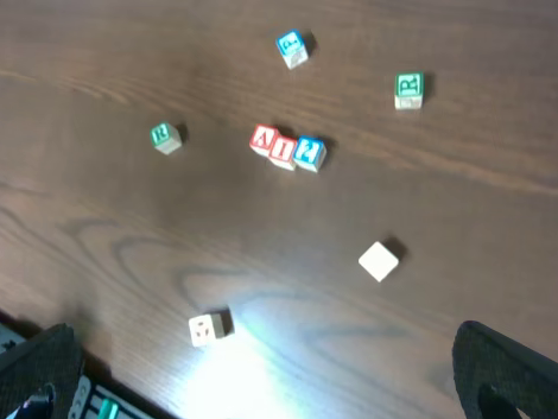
tcp to the cube at <410, 82> along the approach axis, how far
Report lengths in m.
0.388 m

Determine, in the wrist camera frame, whether the TCP must shift up or down to point straight at the cube at <410, 82>.
up

Does the cube at <410, 82> appear on the right-hand side relative to the gripper? Reply YES or NO.
YES

